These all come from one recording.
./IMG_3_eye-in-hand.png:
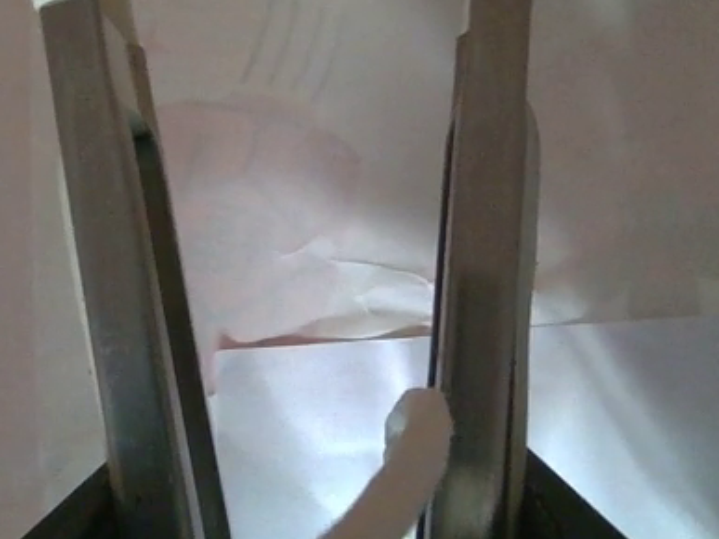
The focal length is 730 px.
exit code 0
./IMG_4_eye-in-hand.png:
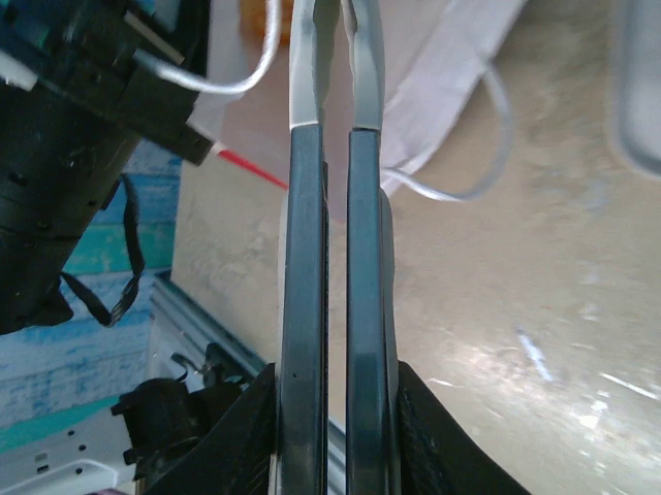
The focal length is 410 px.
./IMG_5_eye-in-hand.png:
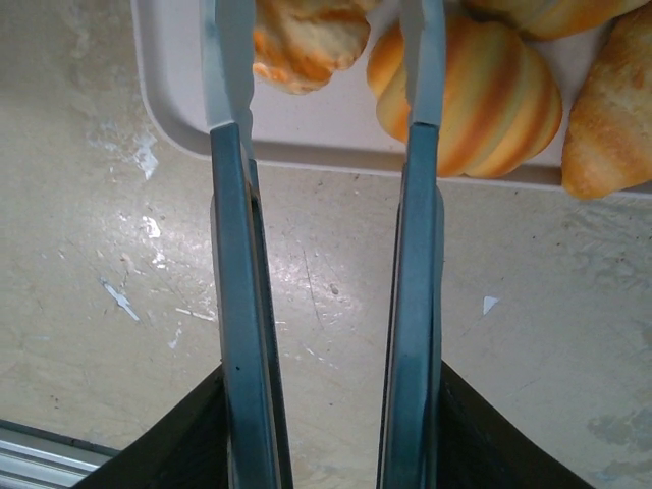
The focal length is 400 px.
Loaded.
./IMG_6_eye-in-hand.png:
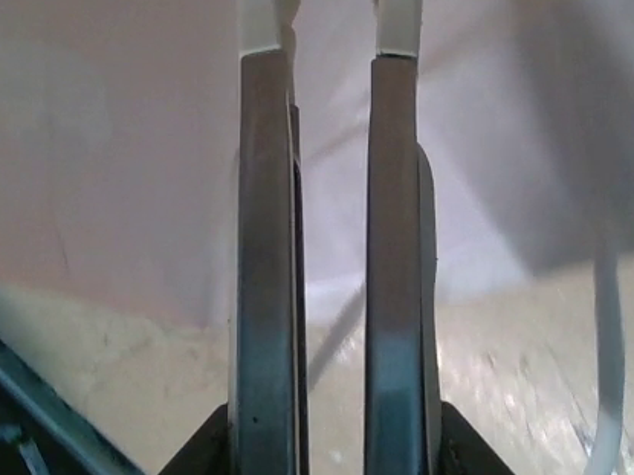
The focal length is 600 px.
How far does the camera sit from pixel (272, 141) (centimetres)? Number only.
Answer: 8.4
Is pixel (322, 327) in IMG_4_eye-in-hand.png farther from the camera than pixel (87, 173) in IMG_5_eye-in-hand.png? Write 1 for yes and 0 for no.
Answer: 0
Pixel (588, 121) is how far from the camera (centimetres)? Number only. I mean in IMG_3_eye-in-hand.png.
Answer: 16.2
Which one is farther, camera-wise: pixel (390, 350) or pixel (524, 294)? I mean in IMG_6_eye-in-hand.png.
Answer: pixel (524, 294)
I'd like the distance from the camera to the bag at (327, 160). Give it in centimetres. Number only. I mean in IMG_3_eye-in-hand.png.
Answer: 17.8
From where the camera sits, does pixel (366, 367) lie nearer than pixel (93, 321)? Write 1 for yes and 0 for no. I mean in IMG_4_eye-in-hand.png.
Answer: 1
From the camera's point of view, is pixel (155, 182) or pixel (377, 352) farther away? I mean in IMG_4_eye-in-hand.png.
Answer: pixel (155, 182)
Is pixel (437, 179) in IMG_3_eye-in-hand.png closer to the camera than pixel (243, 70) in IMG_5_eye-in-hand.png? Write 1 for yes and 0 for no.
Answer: 0
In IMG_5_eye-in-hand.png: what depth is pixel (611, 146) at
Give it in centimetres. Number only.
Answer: 17.4
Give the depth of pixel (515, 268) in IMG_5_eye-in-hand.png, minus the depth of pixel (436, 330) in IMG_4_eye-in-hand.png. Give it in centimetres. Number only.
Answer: -6.7
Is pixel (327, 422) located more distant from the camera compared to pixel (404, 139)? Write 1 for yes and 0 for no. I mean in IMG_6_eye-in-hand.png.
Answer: 1
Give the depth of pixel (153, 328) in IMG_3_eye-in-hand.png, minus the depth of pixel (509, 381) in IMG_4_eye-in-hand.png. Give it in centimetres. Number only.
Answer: -19.1
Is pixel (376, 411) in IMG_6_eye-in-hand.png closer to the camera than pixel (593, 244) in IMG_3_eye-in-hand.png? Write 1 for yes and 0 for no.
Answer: 1
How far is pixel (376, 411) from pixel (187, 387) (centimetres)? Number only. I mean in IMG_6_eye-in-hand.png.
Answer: 25.2
